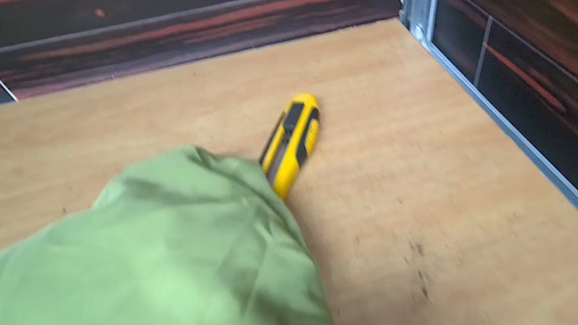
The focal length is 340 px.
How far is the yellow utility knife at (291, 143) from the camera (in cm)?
27.2
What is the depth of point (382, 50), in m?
0.381
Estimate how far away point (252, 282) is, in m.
0.161
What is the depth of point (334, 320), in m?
0.192
